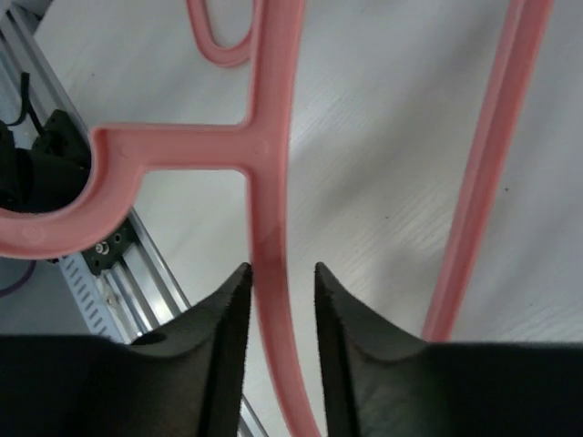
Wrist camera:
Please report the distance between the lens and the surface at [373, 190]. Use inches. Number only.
9.9
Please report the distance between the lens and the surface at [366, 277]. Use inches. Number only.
9.9
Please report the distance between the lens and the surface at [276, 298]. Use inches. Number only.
5.7
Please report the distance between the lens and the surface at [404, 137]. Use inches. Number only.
9.5
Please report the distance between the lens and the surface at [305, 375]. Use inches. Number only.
10.6
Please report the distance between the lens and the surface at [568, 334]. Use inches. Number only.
7.8
